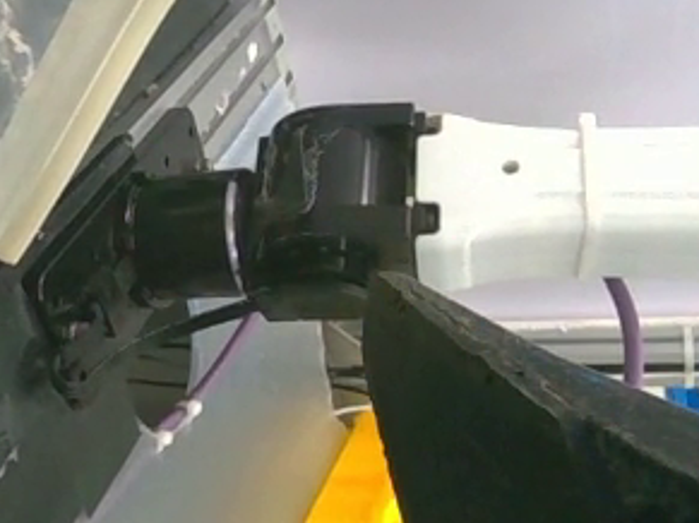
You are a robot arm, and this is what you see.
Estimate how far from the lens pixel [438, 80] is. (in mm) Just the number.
766
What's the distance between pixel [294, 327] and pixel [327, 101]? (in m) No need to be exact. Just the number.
0.17
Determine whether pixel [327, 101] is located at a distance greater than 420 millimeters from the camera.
yes
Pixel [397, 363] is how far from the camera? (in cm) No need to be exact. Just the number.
14
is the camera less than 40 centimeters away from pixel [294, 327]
no
